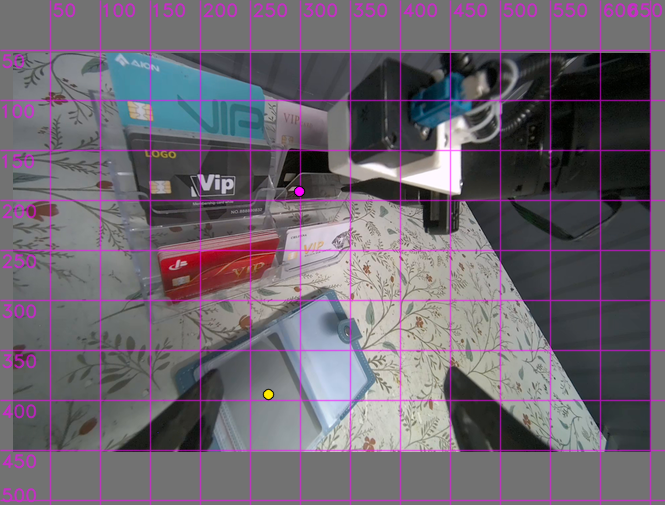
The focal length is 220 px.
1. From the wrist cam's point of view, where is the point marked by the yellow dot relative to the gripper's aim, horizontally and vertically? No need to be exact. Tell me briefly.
The move is 49 millimeters left and 85 millimeters down.
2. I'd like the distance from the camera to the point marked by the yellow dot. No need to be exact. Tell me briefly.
Looks like 177 millimeters.
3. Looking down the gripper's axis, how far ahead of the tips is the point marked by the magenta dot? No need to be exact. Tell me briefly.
The point marked by the magenta dot: 166 millimeters.
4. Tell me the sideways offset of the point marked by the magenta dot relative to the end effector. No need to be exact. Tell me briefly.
Something like 30 millimeters left.
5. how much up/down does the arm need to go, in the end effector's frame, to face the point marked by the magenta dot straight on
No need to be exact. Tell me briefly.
About 38 millimeters up.
